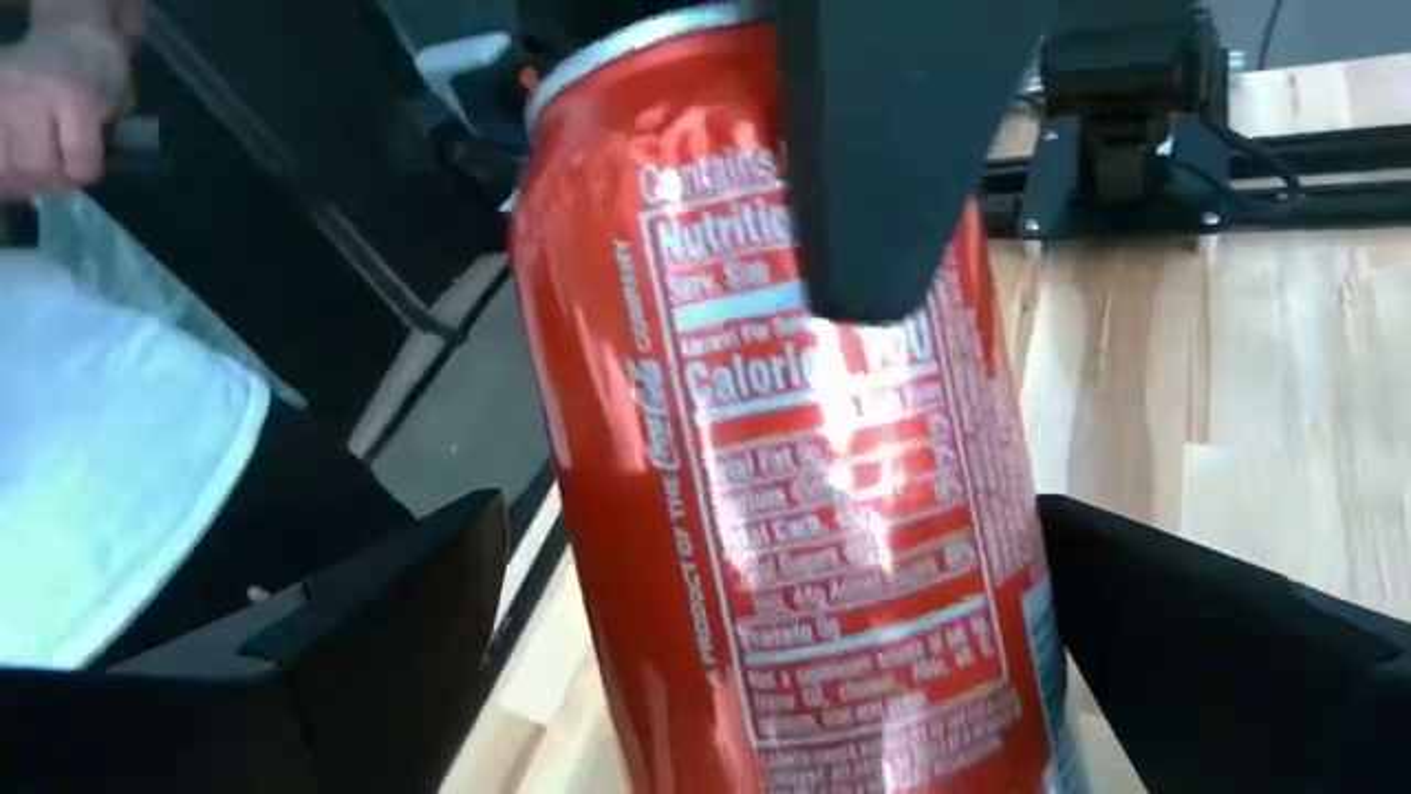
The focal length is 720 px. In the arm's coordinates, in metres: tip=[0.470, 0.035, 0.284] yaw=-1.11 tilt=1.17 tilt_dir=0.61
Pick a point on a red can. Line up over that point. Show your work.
Red can: pixel (790, 459)
Going straight down, the gripper lands at: (787, 518)
Error right in the picture ≈ 0.007 m
Error up in the picture ≈ -0.015 m, after correcting for the viewing angle (in raw pixels, the point is above the landing spot)
Picture right, in the arm's axes = (cos(yaw), sin(yaw)) = (cos(-1.11), sin(-1.11)) = (0.445, -0.896)
Picture up, in the arm's axes = (-sin(yaw), cos(yaw)) = (0.896, 0.445)
Move = error right · picture right + error up · picture up = 0.007 · (0.445, -0.896) + (-0.015) · (0.896, 0.445) = (-0.010, -0.013) m
Goal = tip + move = (0.470, 0.035) + (-0.010, -0.013) = (0.460, 0.022) m
Length of the move = √((-0.010)² + (-0.013)²) = 0.016 m
Lined up to begin with (within 0.02 m)? 0.016 < 0.02, so yes
